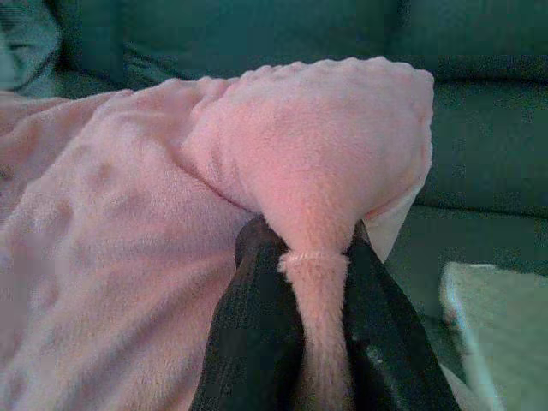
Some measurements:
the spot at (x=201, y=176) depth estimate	10.4 centimeters
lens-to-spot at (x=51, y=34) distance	60.1 centimeters
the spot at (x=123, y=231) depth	9.8 centimeters
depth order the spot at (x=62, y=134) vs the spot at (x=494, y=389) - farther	The spot at (x=494, y=389)
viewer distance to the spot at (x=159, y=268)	9.3 centimeters
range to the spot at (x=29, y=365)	8.5 centimeters
